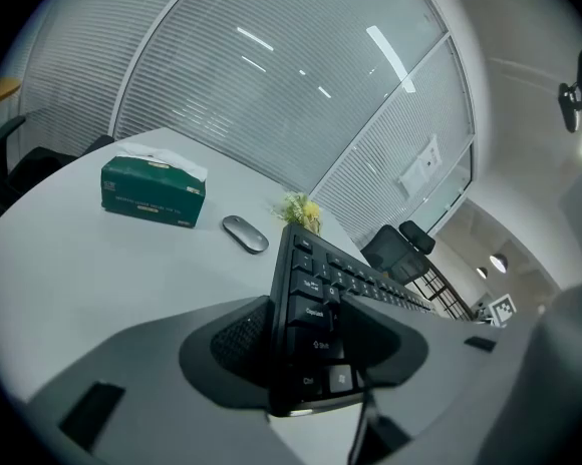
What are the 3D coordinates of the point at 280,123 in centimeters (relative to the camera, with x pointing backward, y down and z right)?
(-57.6, -47.8, -5.4)

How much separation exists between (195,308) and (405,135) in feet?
4.029

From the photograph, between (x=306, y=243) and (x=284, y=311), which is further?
(x=306, y=243)

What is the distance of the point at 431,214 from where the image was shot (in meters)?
1.394

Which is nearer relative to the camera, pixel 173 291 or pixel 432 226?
pixel 173 291

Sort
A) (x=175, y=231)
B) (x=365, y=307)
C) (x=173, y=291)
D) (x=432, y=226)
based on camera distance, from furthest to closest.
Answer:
(x=432, y=226) → (x=175, y=231) → (x=173, y=291) → (x=365, y=307)

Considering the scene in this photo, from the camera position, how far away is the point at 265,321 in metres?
0.090

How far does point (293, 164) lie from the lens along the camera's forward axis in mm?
718

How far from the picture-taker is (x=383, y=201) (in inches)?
41.01

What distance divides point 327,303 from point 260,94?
735mm

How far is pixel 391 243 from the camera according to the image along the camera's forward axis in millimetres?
1088

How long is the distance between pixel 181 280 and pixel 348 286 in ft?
0.666

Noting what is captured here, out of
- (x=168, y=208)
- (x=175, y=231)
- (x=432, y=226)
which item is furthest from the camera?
(x=432, y=226)

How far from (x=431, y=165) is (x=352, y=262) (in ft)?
4.805

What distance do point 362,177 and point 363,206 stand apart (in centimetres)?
24.5

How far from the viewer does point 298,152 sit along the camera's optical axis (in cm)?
68.1

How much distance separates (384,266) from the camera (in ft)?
3.427

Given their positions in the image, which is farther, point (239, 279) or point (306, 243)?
point (239, 279)

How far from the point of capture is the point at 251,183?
1.766 ft

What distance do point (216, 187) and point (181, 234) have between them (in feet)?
0.660

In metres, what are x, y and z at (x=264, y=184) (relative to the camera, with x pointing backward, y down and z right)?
(-0.604, -0.196, -0.111)

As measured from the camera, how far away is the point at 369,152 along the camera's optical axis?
748mm

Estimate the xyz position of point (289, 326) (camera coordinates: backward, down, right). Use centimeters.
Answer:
(-8.5, 5.7, -0.2)
